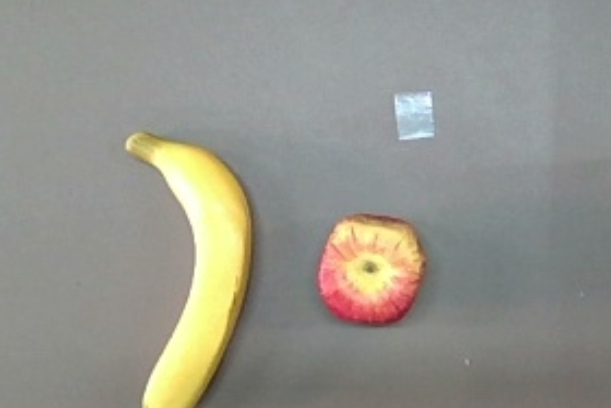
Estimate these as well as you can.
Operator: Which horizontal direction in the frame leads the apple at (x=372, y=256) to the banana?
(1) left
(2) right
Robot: 1
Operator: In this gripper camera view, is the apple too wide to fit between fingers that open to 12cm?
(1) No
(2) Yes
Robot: 1
